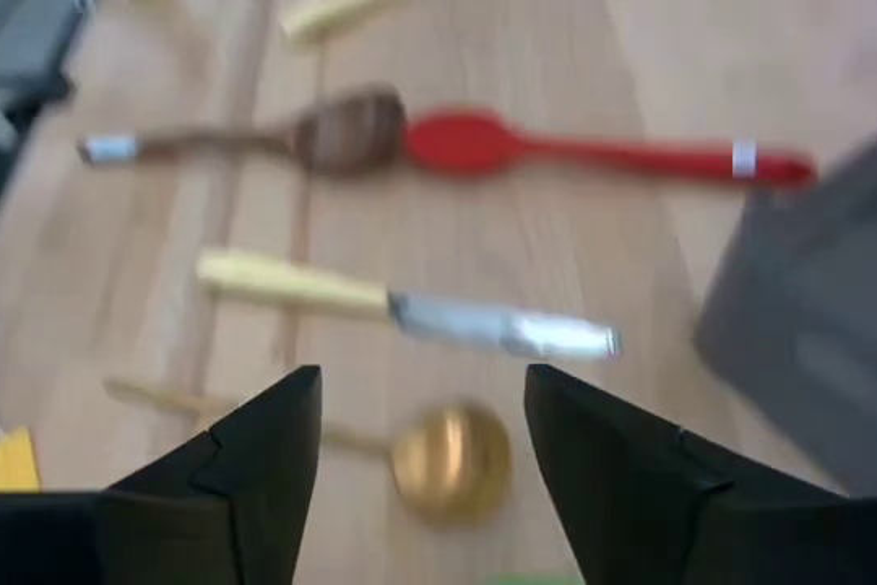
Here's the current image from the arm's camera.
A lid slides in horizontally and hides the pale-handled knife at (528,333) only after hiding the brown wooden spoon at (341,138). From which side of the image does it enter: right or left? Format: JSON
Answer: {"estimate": "left"}
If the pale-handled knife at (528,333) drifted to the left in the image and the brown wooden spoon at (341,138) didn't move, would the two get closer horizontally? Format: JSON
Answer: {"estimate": "yes"}
